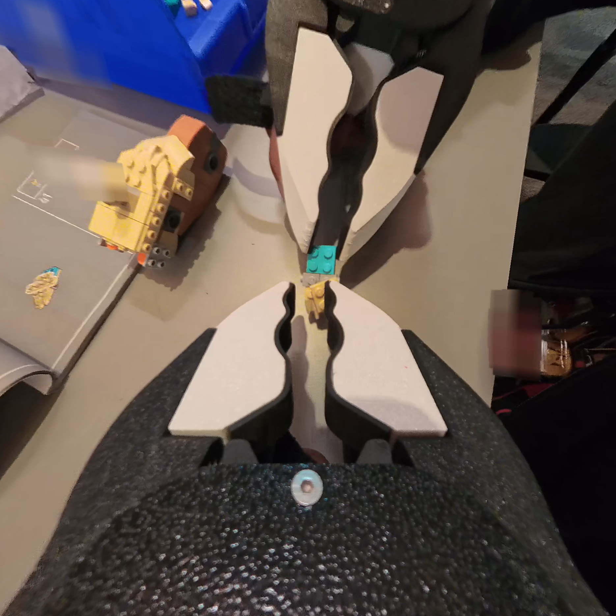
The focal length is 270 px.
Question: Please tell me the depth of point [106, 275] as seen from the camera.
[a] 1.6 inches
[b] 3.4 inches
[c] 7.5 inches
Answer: [c]

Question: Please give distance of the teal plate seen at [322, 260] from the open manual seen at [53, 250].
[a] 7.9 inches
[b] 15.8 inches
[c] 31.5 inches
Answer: [a]

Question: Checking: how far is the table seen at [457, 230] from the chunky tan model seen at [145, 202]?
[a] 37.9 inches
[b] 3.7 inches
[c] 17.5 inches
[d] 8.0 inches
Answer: [d]

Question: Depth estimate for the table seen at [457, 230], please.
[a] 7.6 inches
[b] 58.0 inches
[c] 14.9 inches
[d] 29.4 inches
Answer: [a]

